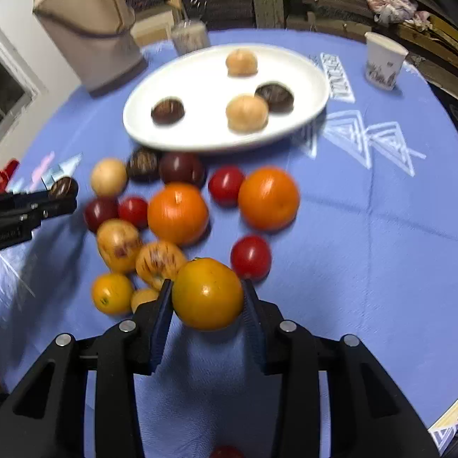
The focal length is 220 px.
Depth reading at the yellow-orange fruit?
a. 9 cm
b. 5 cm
a

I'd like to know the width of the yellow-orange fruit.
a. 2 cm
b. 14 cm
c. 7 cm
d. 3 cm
d

